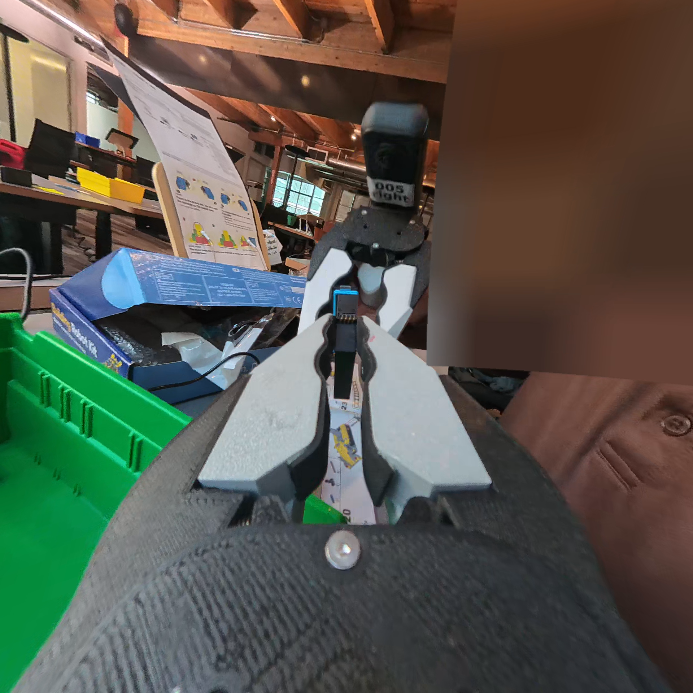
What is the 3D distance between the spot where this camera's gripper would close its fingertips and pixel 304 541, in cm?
11.3

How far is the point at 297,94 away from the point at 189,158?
16.387ft

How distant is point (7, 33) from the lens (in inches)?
134.22

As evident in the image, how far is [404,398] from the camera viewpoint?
0.283 ft

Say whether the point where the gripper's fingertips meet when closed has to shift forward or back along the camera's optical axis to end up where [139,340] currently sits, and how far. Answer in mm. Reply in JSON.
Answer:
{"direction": "forward", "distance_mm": 192}

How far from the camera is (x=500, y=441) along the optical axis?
7.3cm

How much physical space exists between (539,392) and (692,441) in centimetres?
12.0

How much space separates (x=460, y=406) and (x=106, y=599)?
84mm

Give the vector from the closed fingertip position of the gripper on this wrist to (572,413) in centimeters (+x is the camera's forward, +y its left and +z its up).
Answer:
(9.2, -19.0, -7.1)

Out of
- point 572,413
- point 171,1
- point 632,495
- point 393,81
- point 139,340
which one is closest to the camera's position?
point 632,495

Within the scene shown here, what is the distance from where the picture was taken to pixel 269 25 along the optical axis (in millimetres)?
4221

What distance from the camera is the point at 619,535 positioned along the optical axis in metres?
0.178

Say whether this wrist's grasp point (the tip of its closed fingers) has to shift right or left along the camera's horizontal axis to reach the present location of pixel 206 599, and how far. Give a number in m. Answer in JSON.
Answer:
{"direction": "left", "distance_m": 0.021}

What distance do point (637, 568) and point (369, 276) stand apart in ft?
0.847

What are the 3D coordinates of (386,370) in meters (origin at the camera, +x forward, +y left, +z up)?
(0.097, -0.013, -0.008)

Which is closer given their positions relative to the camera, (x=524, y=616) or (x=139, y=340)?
(x=524, y=616)

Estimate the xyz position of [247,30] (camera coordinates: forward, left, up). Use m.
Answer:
(4.367, 1.494, 4.752)

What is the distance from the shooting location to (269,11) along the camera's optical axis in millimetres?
4171

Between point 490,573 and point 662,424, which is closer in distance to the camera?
point 490,573

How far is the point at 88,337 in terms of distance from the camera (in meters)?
0.316

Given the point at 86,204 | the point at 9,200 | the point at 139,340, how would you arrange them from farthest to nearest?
the point at 86,204 > the point at 9,200 > the point at 139,340

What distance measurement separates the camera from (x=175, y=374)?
0.308m

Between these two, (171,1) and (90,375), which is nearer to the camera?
(90,375)

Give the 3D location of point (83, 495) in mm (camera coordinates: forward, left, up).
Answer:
(207, 187, -106)

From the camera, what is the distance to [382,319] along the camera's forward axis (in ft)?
0.697

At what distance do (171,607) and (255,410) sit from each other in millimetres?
44

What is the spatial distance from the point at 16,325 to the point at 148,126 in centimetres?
55.9
